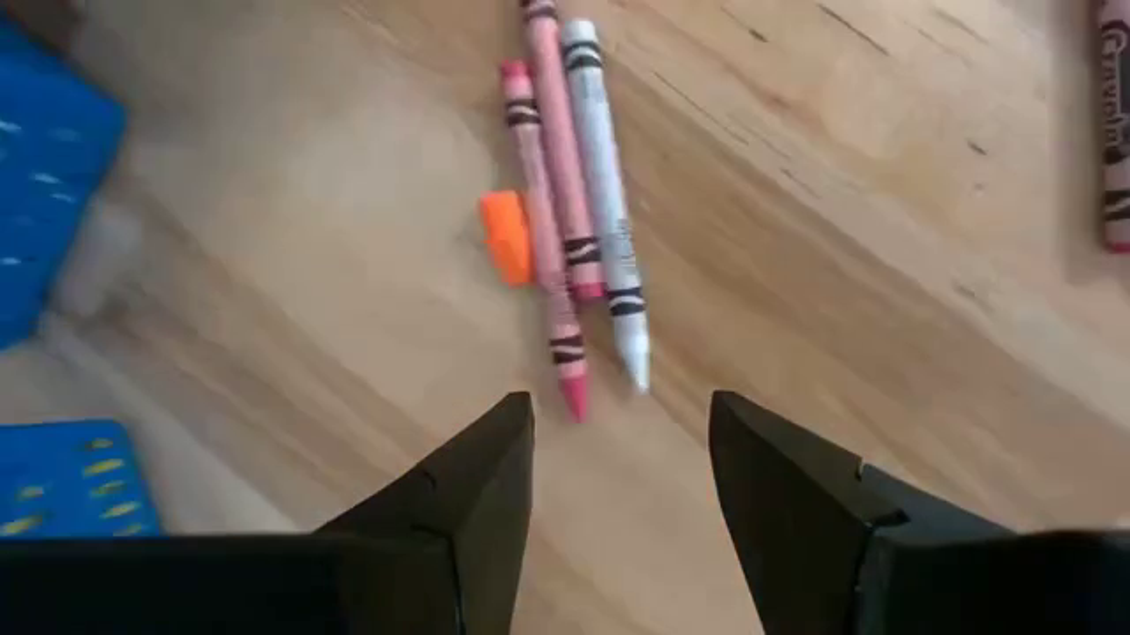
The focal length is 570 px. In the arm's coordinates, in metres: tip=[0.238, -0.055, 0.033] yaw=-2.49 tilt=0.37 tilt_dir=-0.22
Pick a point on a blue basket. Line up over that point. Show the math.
Blue basket: pixel (60, 120)
Going straight down, the gripper lands at: (654, 376)
Gap right in the image ≈ -0.157 m
Gap up in the image ≈ 0.068 m
Image right, in the arm's axes = (cos(yaw), sin(yaw)) = (cos(-2.49), sin(-2.49)) = (-0.795, -0.606)
Image up, in the arm's axes = (-sin(yaw), cos(yaw)) = (0.606, -0.795)
Move = gap right × image right + gap up × image up = -0.157 × (-0.795, -0.606) + 0.068 × (0.606, -0.795) = (0.166, 0.041) m
Target = tip + move = (0.238, -0.055) + (0.166, 0.041) = (0.404, -0.014) m
Length of the move = √(0.166² + 0.041²) = 0.171 m
Already lined up (within 0.02 m)? 0.171 ≥ 0.02, so no
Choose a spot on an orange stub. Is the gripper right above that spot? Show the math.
Orange stub: pixel (500, 205)
Going straight down, the gripper lands at: (654, 376)
Gap right in the image ≈ -0.040 m
Gap up in the image ≈ 0.045 m
Image right, in the arm's axes = (cos(yaw), sin(yaw)) = (cos(-2.49), sin(-2.49)) = (-0.795, -0.606)
Image up, in the arm's axes = (-sin(yaw), cos(yaw)) = (0.606, -0.795)
Move = gap right × image right + gap up × image up = -0.040 × (-0.795, -0.606) + 0.045 × (0.606, -0.795) = (0.059, -0.012) m
Target = tip + move = (0.238, -0.055) + (0.059, -0.012) = (0.297, -0.067) m
Length of the move = √(0.059² + (-0.012)²) = 0.060 m
Lined up (within 0.02 m)? 0.060 ≥ 0.02, so no
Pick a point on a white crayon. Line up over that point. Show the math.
White crayon: pixel (578, 32)
Going straight down, the gripper lands at: (654, 376)
Gap right in the image ≈ -0.019 m
Gap up in the image ≈ 0.087 m
Image right, in the arm's axes = (cos(yaw), sin(yaw)) = (cos(-2.49), sin(-2.49)) = (-0.795, -0.606)
Image up, in the arm's axes = (-sin(yaw), cos(yaw)) = (0.606, -0.795)
Move = gap right × image right + gap up × image up = -0.019 × (-0.795, -0.606) + 0.087 × (0.606, -0.795) = (0.068, -0.058) m
Target = tip + move = (0.238, -0.055) + (0.068, -0.058) = (0.306, -0.113) m
Length of the move = √(0.068² + (-0.058)²) = 0.089 m
Already lined up (within 0.02 m)? 0.089 ≥ 0.02, so no
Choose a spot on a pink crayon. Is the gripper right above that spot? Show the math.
Pink crayon: pixel (523, 120)
Going straight down, the gripper lands at: (654, 376)
Gap right in the image ≈ -0.034 m
Gap up in the image ≈ 0.066 m
Image right, in the arm's axes = (cos(yaw), sin(yaw)) = (cos(-2.49), sin(-2.49)) = (-0.795, -0.606)
Image up, in the arm's axes = (-sin(yaw), cos(yaw)) = (0.606, -0.795)
Move = gap right × image right + gap up × image up = -0.034 × (-0.795, -0.606) + 0.066 × (0.606, -0.795) = (0.067, -0.032) m
Target = tip + move = (0.238, -0.055) + (0.067, -0.032) = (0.305, -0.087) m
Length of the move = √(0.067² + (-0.032)²) = 0.074 m
Lined up (within 0.02 m)? 0.074 ≥ 0.02, so no
